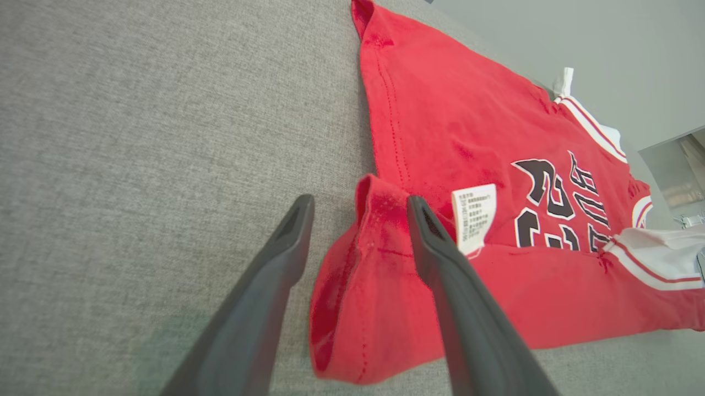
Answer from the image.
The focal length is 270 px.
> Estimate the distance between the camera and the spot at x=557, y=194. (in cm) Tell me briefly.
Estimated at 22.8cm.
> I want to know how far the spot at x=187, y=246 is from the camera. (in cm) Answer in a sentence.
The depth is 10.3cm.
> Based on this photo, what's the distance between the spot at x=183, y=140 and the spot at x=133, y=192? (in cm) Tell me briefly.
Estimated: 2.8cm.
